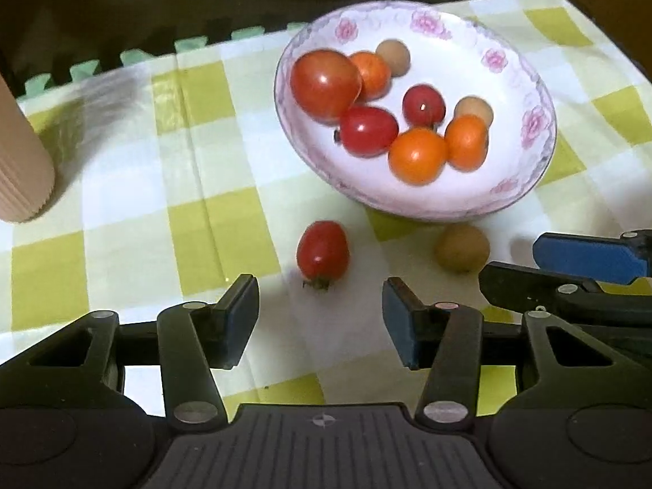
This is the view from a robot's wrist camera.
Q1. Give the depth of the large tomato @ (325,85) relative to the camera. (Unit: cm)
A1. 23

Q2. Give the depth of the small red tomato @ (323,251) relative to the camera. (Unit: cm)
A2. 20

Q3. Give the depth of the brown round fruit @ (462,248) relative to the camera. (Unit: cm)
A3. 21

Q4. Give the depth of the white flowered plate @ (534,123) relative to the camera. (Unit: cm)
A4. 25

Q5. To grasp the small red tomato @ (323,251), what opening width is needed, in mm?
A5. 27

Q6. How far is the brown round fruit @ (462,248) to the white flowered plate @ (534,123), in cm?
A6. 10

